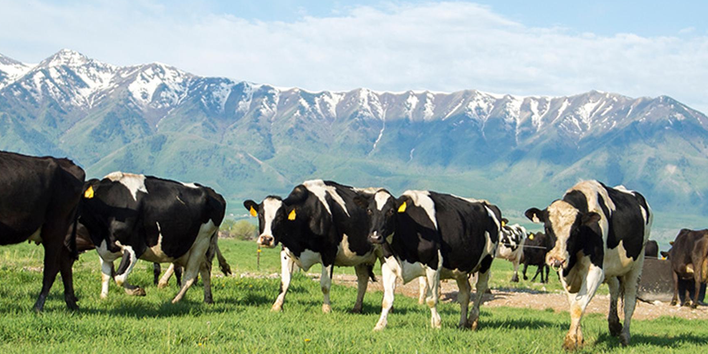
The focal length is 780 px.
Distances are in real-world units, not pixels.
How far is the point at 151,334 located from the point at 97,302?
15.0 ft

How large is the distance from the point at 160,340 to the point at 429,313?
7.67 m

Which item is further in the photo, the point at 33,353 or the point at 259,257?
the point at 259,257

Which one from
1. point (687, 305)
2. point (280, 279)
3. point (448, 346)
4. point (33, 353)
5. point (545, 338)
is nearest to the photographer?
point (33, 353)

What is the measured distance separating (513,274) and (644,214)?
3116cm

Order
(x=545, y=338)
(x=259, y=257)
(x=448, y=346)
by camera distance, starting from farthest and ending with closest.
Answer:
(x=259, y=257), (x=545, y=338), (x=448, y=346)

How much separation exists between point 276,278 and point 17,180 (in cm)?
1280

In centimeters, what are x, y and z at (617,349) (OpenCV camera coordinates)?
(384, 253, 1163)

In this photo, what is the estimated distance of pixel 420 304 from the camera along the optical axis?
18004mm

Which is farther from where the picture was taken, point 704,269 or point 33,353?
point 704,269

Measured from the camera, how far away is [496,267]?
2174 inches

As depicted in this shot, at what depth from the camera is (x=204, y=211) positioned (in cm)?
1726

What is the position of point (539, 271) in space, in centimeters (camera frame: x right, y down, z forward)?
(747, 385, 3203)

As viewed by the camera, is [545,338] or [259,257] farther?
[259,257]

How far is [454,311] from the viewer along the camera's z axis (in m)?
17.4

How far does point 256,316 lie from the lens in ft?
43.8

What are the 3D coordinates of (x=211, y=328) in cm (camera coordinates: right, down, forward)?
(-205, 217, 1104)

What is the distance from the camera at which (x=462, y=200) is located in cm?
1558

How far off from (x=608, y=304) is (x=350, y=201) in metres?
9.48

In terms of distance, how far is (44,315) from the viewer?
11.0 m

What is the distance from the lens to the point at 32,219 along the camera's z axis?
12.9m

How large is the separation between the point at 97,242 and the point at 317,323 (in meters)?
5.98

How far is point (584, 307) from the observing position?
11.3 m
